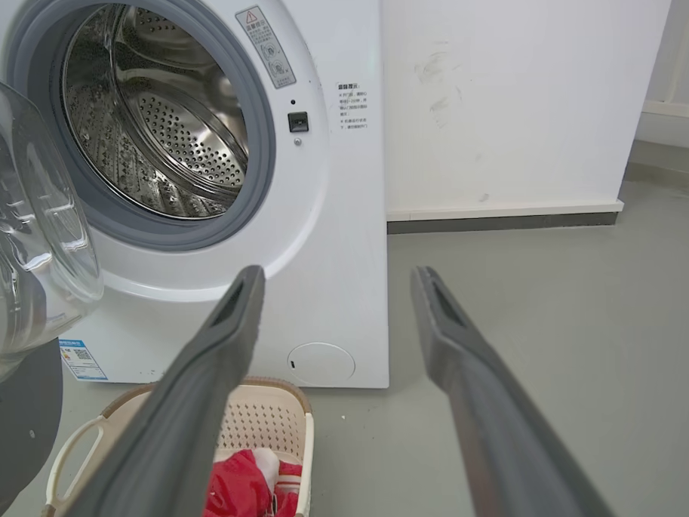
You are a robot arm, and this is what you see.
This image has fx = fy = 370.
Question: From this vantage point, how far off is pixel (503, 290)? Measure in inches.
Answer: 35.0 in.

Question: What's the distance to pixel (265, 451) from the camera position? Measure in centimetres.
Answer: 50.4 cm.

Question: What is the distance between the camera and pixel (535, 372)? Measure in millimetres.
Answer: 692 mm.

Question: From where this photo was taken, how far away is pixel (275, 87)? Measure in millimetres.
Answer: 409 mm.

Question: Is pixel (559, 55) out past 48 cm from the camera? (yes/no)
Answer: Yes.

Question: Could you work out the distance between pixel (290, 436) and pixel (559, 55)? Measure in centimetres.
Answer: 99.3 cm.

